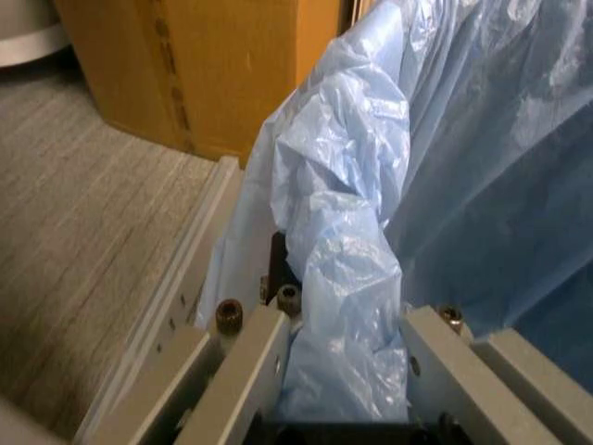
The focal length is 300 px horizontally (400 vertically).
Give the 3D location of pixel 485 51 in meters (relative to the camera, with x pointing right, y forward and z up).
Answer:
(0.105, 0.161, 0.070)

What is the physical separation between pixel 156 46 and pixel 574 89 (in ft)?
1.99

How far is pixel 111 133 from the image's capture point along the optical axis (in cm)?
73.0

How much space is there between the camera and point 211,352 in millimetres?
82

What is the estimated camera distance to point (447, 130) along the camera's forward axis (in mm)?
192

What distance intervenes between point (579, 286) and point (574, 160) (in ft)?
0.21

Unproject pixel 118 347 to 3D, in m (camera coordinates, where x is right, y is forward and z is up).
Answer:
(-0.263, 0.444, -0.140)

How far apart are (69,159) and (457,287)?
79.0 cm

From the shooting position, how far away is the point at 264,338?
3.04 inches

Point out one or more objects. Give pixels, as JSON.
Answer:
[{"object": "trash bin", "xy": [389, 241]}]

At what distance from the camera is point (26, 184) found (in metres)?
0.63

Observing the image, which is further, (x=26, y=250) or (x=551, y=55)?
(x=26, y=250)

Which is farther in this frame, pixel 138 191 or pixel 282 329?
pixel 138 191

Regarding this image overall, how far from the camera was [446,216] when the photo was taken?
22.3 cm

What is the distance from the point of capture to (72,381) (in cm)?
41.6

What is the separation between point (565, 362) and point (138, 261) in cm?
56.6

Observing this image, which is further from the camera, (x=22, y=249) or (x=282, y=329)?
(x=22, y=249)

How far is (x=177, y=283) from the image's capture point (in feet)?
1.43
